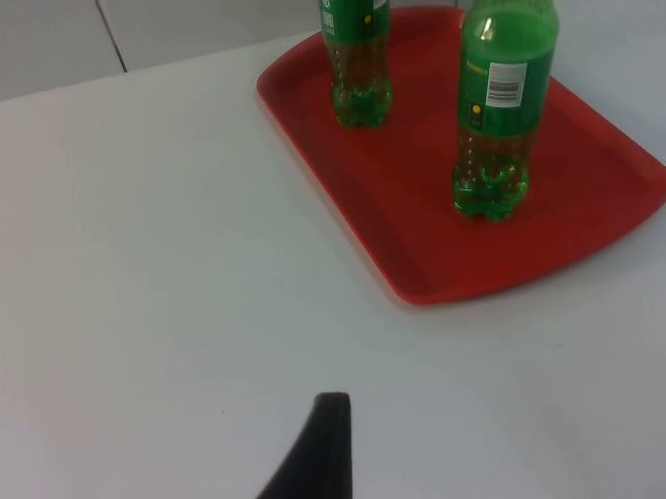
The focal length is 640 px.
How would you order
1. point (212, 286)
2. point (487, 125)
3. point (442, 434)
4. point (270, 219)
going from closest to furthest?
point (442, 434) → point (487, 125) → point (212, 286) → point (270, 219)

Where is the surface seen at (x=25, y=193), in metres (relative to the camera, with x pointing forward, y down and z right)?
(0.612, -0.064, -0.296)

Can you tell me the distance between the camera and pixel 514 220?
532mm

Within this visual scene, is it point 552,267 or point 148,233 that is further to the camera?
point 148,233

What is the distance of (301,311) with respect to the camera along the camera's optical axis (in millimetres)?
495

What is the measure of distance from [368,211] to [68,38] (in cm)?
39.0

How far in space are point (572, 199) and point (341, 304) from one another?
0.218 metres

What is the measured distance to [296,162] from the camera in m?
0.607

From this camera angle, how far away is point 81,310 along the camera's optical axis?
51.4cm

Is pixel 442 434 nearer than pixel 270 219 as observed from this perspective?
Yes

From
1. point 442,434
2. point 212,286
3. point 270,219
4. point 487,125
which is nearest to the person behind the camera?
point 442,434

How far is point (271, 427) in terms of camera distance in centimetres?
43.4

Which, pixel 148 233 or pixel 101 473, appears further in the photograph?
pixel 148 233

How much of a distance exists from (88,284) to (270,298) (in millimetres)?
155

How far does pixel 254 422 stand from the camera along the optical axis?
0.438 m

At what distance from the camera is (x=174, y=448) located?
431 millimetres

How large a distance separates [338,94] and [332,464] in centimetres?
55.0

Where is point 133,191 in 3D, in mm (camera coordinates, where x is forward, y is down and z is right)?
(601, -65, -191)

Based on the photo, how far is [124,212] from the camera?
584 millimetres

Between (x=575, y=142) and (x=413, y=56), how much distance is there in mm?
208

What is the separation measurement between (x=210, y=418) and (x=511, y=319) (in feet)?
0.748

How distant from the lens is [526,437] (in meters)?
0.415

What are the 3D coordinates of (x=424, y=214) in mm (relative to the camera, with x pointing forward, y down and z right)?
(544, -39, 74)
